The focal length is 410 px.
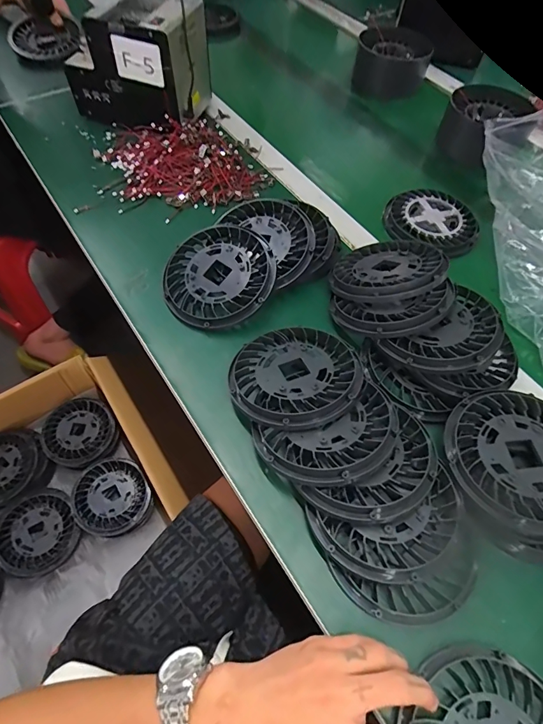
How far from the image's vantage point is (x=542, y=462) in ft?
1.201

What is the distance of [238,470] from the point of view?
38.3 centimetres

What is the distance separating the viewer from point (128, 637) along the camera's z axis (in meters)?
0.410

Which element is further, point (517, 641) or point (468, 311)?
point (468, 311)

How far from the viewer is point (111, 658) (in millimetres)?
400

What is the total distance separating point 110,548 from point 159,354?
521mm

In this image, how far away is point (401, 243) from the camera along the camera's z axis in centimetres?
52.3

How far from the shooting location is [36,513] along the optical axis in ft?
2.431

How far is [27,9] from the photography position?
0.952 m

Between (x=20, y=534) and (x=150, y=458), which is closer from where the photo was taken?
(x=20, y=534)

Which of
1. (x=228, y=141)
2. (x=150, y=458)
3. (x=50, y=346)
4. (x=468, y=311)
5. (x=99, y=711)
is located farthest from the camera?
(x=50, y=346)

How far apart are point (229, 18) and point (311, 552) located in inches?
48.05

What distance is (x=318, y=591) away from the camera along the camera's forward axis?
347mm

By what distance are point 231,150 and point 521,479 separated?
603 millimetres

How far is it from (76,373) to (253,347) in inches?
21.35

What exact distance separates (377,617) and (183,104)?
0.730 metres

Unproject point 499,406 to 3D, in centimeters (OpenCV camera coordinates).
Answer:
(22.1, 4.3, 39.7)

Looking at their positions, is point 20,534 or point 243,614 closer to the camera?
point 243,614

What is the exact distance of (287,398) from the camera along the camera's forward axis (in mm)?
392

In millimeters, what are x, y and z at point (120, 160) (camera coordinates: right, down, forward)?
(-225, -300, 610)

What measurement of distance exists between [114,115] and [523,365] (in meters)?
0.756

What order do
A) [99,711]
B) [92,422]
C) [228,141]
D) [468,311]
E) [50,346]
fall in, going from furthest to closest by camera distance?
[50,346] → [92,422] → [228,141] → [468,311] → [99,711]

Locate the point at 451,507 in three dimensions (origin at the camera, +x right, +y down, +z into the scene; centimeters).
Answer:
(15.4, 12.5, 35.0)
